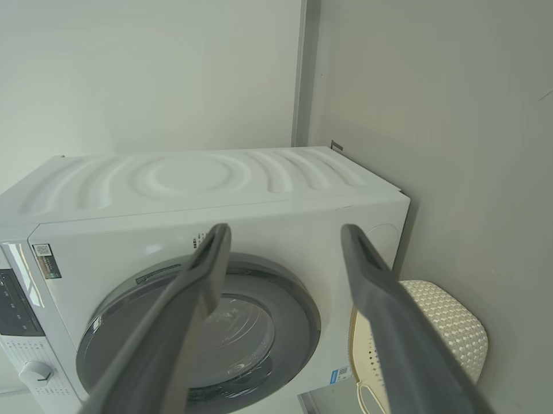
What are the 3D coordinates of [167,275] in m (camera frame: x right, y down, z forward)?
(-0.169, 0.105, 0.433)

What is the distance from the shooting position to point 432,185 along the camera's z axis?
0.56m

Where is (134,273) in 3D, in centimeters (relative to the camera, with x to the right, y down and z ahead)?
(-23.9, 11.1, 46.9)

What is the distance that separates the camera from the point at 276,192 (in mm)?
598

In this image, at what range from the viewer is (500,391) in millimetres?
412

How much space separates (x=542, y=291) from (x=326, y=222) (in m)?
0.33

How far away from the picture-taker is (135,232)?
441mm

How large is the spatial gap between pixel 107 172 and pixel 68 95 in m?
0.38

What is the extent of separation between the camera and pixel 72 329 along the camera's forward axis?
477 mm

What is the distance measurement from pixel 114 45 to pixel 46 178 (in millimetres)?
459

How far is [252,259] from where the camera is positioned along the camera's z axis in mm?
508

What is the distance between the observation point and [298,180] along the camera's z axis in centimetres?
66.3

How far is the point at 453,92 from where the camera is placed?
514 mm

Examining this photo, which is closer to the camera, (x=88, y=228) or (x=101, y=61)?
(x=88, y=228)

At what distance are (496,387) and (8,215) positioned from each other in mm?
826

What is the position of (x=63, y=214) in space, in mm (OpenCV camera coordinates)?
(-345, 11, 454)

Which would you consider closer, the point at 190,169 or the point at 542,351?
the point at 542,351

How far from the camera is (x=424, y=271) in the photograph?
0.57m

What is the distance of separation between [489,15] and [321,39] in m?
0.66

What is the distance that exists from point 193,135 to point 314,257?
639 mm

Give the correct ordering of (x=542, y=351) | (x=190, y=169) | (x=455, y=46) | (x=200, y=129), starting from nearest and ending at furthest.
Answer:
(x=542, y=351), (x=455, y=46), (x=190, y=169), (x=200, y=129)

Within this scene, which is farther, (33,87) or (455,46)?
(33,87)

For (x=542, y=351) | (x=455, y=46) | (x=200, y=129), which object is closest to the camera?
(x=542, y=351)
